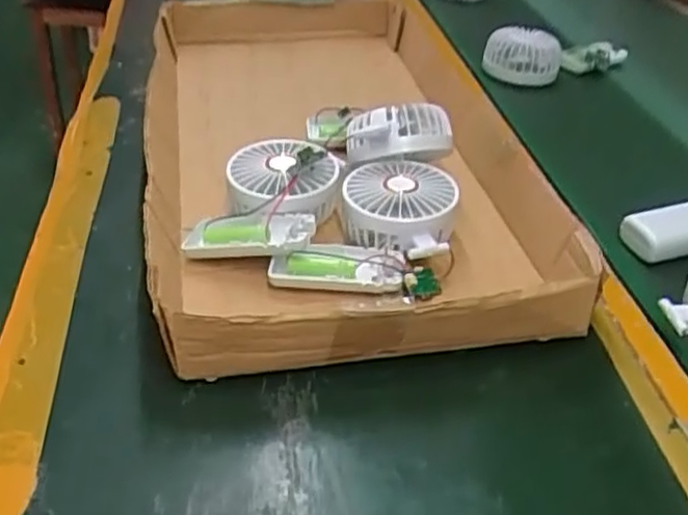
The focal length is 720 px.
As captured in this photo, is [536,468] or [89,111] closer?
[536,468]

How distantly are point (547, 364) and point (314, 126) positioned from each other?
0.340 meters

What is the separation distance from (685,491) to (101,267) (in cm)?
41.9

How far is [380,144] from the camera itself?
0.573 metres

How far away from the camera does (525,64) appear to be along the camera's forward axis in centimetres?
85.0

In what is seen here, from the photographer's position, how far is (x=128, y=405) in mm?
431

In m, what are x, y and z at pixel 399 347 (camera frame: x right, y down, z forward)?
(0.034, 0.056, 0.448)

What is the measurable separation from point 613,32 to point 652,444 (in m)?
0.792

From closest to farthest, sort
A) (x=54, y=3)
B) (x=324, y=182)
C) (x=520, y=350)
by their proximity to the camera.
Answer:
(x=520, y=350)
(x=324, y=182)
(x=54, y=3)

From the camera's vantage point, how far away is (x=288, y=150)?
0.587 meters

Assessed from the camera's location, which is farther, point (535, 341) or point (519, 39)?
point (519, 39)

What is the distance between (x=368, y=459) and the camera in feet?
1.332

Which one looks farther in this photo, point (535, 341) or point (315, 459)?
point (535, 341)

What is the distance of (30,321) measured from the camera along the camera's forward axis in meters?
0.475

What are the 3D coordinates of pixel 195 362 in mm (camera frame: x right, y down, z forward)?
(-88, 63, 429)

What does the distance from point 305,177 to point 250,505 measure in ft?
0.845

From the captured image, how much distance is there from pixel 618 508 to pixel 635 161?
63.7cm

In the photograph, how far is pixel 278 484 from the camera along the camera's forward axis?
38.7 cm

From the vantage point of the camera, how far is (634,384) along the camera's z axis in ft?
1.485

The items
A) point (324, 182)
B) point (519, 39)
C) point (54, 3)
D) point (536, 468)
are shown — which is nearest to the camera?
point (536, 468)

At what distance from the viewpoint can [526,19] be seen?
887 mm

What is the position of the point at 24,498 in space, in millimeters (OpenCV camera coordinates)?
(-165, 125, 373)

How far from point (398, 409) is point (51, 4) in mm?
1735
